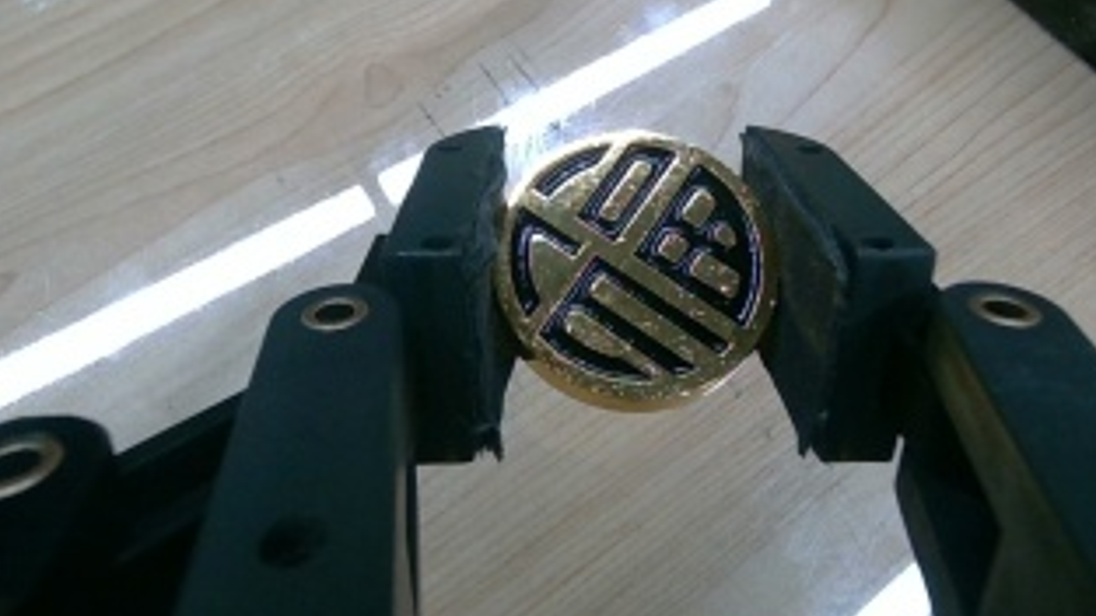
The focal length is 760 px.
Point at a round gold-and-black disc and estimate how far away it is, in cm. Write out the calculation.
Position in the image: (635, 274)
Edges: (635, 134), (635, 407)
Apparent span = 407 − 134 = 273 px
True span ≈ 3.5 cm
Depth = focal length × true span ÷ apparent span = 760 × 3.5 ÷ 273 = 9.7 cm
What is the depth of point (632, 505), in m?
0.17
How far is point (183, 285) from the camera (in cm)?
18.7
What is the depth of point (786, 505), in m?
0.17
